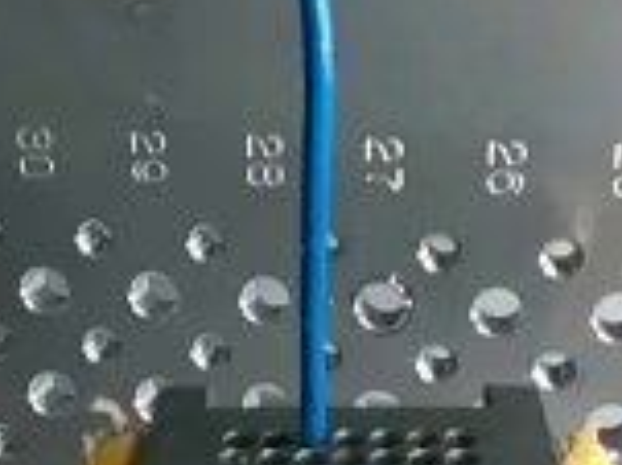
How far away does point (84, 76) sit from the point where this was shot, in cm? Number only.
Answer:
21.0
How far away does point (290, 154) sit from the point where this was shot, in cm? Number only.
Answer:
20.8
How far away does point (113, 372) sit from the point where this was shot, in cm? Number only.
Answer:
22.4
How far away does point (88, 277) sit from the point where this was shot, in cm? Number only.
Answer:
22.0
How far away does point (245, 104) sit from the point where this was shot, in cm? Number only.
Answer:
20.7
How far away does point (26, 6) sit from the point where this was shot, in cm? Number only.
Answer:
20.8
